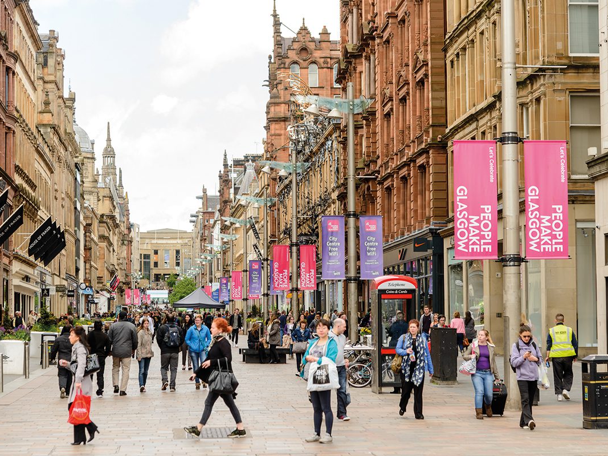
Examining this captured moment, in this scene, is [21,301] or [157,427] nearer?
[157,427]

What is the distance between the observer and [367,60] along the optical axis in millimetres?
56605

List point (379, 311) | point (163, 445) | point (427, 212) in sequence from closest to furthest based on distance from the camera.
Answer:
point (163, 445) < point (379, 311) < point (427, 212)

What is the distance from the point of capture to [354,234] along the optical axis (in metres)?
33.9

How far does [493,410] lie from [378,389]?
5212 mm

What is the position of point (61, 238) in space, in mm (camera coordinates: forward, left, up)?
(52273, 11737, -510)

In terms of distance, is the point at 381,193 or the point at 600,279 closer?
the point at 600,279

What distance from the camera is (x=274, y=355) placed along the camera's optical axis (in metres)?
35.9

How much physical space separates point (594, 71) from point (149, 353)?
15260 mm

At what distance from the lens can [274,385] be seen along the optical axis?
25576 millimetres

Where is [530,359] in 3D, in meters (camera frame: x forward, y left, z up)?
(16.53, -3.45, -2.01)

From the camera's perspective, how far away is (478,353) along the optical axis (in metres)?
17.3

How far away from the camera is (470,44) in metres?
38.4

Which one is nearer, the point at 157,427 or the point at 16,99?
the point at 157,427

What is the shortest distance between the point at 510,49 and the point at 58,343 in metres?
11.3

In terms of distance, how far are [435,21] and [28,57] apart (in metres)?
33.6

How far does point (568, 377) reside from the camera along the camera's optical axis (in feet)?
68.0

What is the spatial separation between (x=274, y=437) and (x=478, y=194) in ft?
21.7

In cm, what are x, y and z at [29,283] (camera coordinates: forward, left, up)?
(6713, 1702, -341)

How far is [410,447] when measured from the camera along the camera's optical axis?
45.6ft

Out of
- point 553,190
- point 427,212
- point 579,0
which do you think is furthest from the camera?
point 427,212

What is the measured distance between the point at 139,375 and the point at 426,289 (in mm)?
21903

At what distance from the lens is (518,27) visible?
32.7 metres
